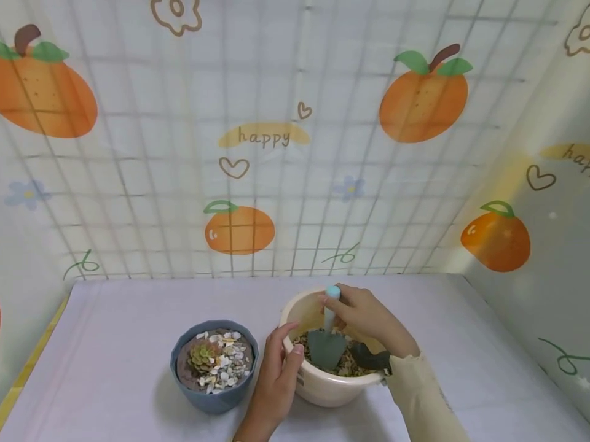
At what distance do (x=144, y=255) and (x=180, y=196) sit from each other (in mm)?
209

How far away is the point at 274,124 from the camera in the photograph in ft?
1.720

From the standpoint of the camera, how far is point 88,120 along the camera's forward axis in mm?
468

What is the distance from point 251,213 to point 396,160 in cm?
31.1

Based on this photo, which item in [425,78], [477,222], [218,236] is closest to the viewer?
[425,78]

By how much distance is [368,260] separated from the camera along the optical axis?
2.661 ft

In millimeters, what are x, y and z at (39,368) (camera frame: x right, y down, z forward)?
(-484, 309, 544)

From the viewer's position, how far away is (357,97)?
0.509m

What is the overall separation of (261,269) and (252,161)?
342 mm

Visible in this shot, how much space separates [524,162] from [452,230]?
216 millimetres

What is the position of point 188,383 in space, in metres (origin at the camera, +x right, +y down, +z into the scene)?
(-0.165, 0.279, 0.458)

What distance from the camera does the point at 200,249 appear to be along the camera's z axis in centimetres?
71.0

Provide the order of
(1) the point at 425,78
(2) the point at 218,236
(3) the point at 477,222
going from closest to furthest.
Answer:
(1) the point at 425,78 → (2) the point at 218,236 → (3) the point at 477,222

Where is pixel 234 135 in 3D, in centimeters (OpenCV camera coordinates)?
(-10.6, -16.4, 52.3)

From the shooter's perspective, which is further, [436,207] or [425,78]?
[436,207]

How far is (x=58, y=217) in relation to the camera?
23.49 inches

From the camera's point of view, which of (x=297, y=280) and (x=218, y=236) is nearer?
(x=218, y=236)

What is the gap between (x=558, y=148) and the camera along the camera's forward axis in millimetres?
594

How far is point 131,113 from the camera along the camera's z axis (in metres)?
0.479

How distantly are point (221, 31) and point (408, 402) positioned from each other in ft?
1.993

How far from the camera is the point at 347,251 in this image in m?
0.774

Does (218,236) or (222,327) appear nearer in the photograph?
(222,327)

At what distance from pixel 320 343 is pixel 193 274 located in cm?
37.6
